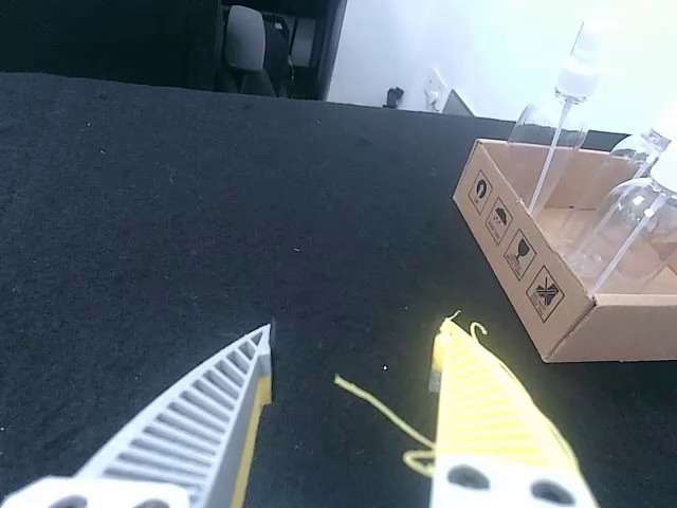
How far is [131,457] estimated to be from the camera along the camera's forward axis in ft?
0.266

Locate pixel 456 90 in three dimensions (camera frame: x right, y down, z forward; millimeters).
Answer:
(412, -504, 1543)

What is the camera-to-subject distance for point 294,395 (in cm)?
22.4

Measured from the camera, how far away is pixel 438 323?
271 millimetres

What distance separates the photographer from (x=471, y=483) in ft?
0.250

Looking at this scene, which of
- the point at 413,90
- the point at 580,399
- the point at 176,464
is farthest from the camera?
the point at 413,90

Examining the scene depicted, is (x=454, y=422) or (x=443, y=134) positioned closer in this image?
(x=454, y=422)

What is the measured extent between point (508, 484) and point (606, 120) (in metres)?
1.109

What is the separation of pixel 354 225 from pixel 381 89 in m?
1.569

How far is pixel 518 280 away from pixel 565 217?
121 millimetres

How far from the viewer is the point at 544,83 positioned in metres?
1.190

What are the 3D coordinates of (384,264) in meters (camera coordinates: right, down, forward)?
(0.036, 0.010, 0.299)

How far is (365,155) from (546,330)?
0.194 metres

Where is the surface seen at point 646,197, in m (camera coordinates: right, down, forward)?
(0.169, -0.027, 0.256)

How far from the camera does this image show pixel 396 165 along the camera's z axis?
383mm

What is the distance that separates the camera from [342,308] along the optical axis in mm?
267

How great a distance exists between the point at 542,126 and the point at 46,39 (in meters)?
0.542

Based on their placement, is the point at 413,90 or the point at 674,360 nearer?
the point at 674,360

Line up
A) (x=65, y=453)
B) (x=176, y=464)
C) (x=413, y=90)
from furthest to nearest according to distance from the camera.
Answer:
(x=413, y=90) > (x=65, y=453) > (x=176, y=464)

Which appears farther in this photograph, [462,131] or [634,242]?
[462,131]

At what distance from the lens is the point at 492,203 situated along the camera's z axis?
311 millimetres

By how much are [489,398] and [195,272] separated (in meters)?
0.201

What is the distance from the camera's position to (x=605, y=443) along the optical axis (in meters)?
0.234
